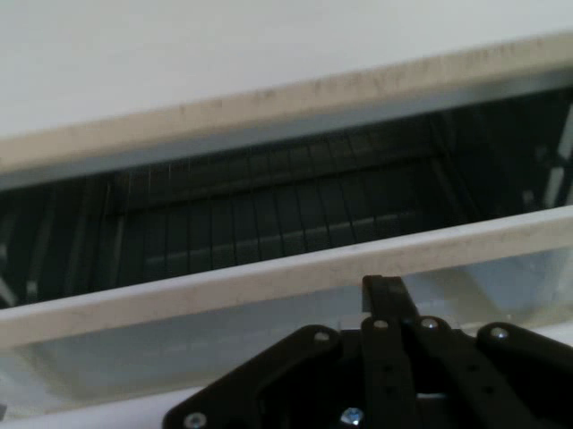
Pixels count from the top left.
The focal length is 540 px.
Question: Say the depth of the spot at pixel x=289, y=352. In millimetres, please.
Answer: roughly 128 millimetres

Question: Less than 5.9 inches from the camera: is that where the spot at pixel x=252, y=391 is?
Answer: yes

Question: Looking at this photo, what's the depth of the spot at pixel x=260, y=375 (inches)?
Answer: roughly 4.7 inches

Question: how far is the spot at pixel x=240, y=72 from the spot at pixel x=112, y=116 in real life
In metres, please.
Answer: roughly 0.063 metres

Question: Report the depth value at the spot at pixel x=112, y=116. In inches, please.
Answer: roughly 9.9 inches

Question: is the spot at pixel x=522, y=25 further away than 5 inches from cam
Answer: yes

